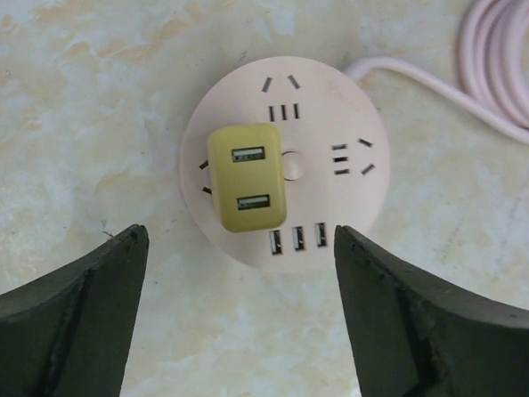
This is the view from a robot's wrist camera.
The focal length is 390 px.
<question>How much approach distance remains between the fingertips and the socket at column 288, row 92? In cm, please. Return JSON.</question>
<answer>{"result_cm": 7.4}</answer>
<question>The socket, relative to the gripper: left side or right side? Return JSON.</question>
<answer>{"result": "right"}</answer>
<question>Could you work out how far sideways the hand needs to shift to line up with the yellow plug? In cm, please. Return JSON. Count left as positive.</question>
<answer>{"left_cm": -0.2}</answer>
<question>Along the line the hand is pointing, how far ahead of the fingertips does the yellow plug lie? In cm, please. Return JSON.</question>
<answer>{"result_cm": 1.5}</answer>
